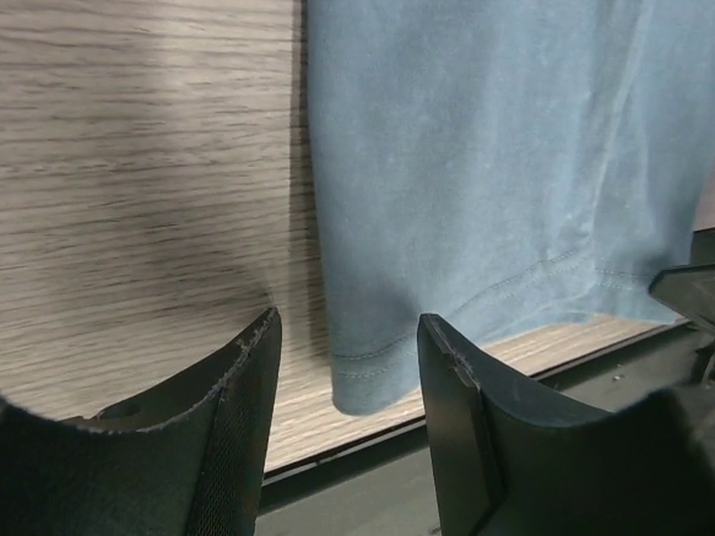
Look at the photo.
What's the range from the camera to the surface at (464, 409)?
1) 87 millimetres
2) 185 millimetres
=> 1) 87 millimetres
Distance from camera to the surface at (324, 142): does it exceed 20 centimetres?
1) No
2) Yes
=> 1) No
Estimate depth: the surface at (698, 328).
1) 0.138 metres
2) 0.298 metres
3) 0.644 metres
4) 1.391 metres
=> 2) 0.298 metres
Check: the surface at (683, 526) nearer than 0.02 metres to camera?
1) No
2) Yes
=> 1) No
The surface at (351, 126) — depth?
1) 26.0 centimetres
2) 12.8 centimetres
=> 2) 12.8 centimetres
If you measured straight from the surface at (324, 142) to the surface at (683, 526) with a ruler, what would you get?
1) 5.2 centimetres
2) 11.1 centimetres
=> 2) 11.1 centimetres
